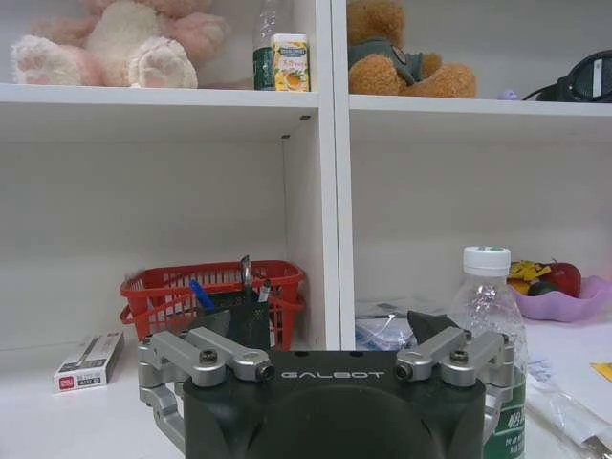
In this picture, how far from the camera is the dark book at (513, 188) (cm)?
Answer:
can't see any dark book
